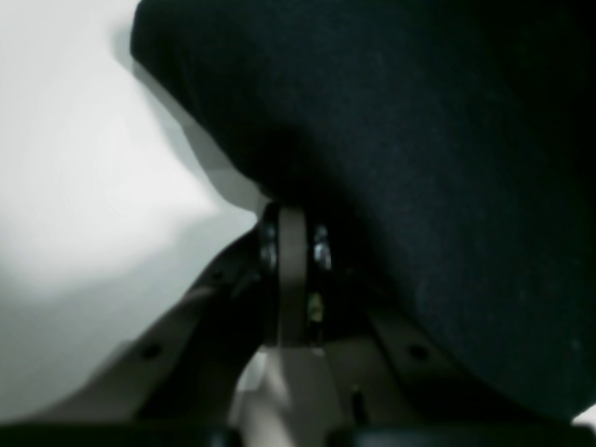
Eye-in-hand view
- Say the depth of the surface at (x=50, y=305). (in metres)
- About 0.111 m.
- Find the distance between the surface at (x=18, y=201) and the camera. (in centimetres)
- About 11.2 cm.
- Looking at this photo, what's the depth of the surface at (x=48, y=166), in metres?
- About 0.116 m.
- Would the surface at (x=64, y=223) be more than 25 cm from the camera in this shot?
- No.
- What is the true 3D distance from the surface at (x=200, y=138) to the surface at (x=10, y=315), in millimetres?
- About 88 mm.
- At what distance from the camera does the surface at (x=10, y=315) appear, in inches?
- About 4.3 in.
